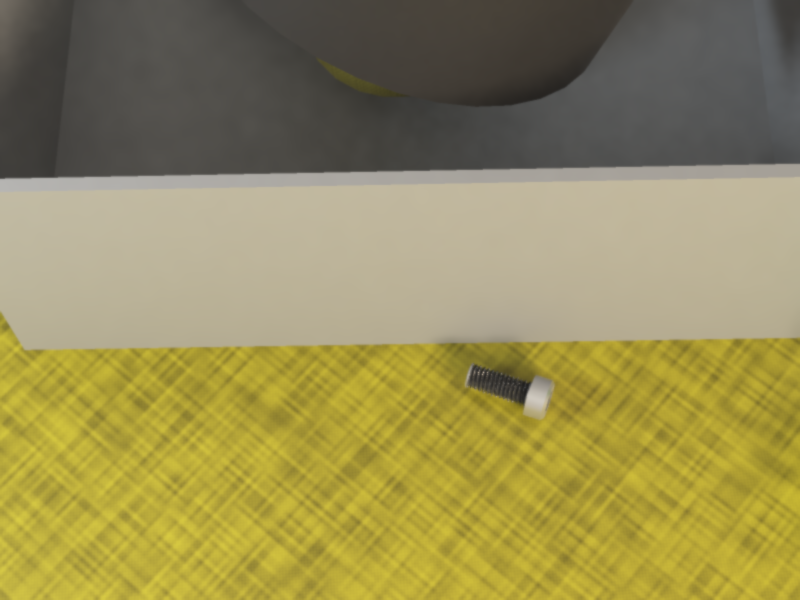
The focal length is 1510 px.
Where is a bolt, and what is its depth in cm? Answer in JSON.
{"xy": [513, 389], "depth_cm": 55.6}
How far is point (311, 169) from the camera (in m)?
0.611
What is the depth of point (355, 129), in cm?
61.8
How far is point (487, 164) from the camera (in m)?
0.609
